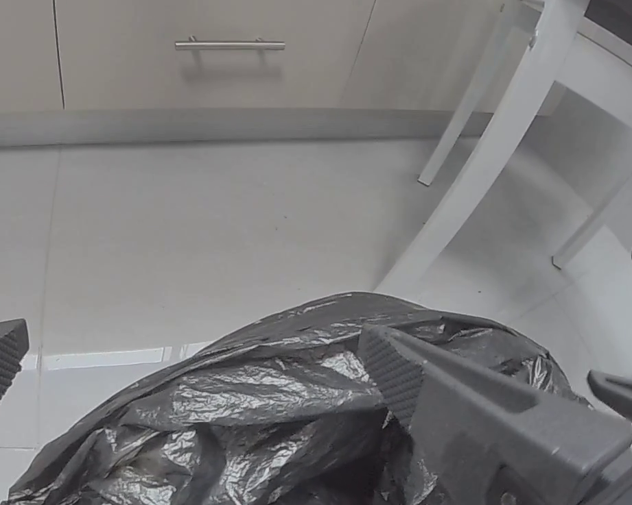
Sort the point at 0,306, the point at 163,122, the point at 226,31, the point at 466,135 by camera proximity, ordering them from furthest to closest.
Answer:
the point at 466,135 → the point at 163,122 → the point at 226,31 → the point at 0,306

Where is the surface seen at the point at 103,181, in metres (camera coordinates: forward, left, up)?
(0.467, 0.319, 0.099)

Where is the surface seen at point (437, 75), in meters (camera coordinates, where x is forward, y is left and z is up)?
(0.651, -0.254, 0.322)

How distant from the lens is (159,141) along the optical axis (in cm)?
56.2

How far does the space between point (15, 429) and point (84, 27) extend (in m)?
0.461

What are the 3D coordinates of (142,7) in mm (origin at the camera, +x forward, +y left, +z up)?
(318, 192, 289)

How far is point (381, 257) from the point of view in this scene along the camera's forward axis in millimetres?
577

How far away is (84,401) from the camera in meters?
0.305

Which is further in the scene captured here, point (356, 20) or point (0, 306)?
point (356, 20)

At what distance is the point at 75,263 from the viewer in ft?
1.241

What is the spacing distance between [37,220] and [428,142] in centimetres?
84.8

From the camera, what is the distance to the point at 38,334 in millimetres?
315

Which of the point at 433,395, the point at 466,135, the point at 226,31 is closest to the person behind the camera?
the point at 433,395

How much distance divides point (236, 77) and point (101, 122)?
0.790 ft

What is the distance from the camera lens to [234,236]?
0.501 m

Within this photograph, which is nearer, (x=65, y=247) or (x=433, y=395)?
(x=433, y=395)

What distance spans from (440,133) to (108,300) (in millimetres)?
853

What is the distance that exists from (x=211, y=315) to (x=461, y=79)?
66.2 cm

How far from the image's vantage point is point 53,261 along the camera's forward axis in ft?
1.202

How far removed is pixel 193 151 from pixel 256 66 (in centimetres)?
20.2

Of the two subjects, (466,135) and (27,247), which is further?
(466,135)

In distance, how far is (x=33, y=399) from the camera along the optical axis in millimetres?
279

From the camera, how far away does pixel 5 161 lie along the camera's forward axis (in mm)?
407
